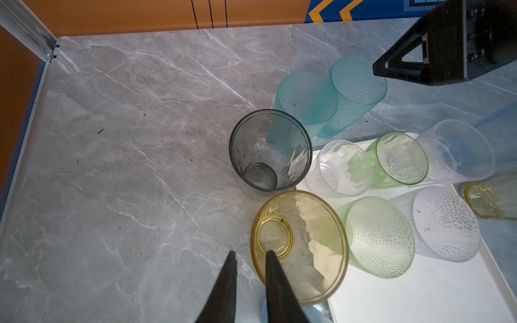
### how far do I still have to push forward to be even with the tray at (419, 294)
0.090 m

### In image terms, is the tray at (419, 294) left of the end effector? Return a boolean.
False

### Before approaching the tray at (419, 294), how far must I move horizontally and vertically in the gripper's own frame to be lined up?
0.247 m right, 0.198 m down

